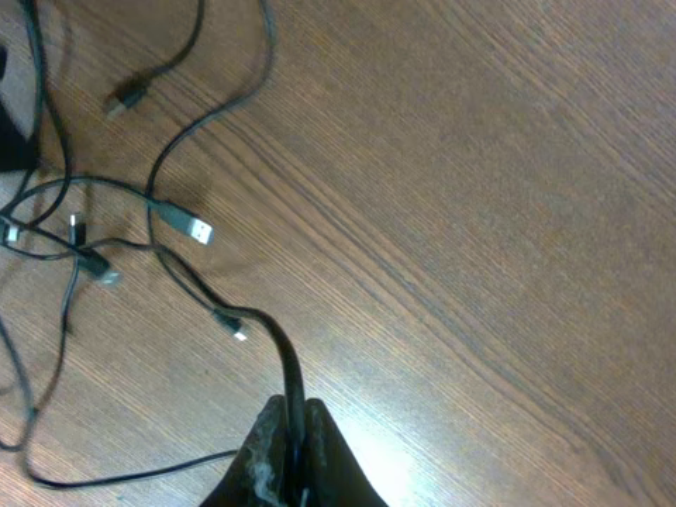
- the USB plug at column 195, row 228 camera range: 30 centimetres.
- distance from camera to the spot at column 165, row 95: 29 centimetres.
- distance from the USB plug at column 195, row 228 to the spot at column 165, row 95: 9 centimetres.
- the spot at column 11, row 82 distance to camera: 28 centimetres.
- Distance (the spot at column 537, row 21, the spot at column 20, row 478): 48 centimetres.
